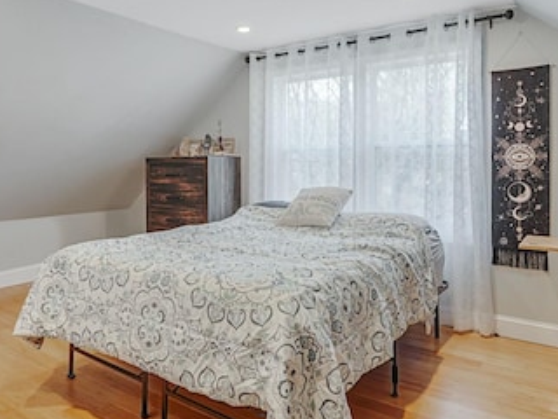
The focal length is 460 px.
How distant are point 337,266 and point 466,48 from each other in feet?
7.02

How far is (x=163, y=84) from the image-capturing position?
4186mm

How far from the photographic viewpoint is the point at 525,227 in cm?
339

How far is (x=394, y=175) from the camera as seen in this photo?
3.80 meters

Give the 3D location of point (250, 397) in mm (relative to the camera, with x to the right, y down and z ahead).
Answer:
(-114, 702, 1823)

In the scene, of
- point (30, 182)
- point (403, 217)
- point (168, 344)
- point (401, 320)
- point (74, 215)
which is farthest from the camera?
point (74, 215)

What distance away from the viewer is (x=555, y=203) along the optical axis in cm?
330

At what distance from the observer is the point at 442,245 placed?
3.51 meters

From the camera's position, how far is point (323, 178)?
13.5ft

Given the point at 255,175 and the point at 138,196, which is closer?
the point at 255,175

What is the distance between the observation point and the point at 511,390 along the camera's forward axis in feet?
9.00

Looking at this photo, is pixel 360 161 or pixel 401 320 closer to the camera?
pixel 401 320

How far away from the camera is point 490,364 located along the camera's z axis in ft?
10.1

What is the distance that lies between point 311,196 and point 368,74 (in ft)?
3.85

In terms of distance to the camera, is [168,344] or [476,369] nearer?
[168,344]

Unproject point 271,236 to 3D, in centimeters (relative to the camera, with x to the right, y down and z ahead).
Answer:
(-6, 17, 321)

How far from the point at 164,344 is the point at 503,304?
8.55ft

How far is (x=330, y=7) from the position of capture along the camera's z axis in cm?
321

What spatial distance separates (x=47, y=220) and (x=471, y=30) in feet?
15.0

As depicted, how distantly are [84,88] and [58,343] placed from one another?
6.49 feet

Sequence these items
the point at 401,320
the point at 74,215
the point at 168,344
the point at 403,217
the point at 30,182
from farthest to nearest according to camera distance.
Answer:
the point at 74,215 → the point at 30,182 → the point at 403,217 → the point at 401,320 → the point at 168,344

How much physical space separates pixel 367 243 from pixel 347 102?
1.56 metres

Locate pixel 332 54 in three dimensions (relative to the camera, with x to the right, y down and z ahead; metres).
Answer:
(0.46, -1.37, 3.94)
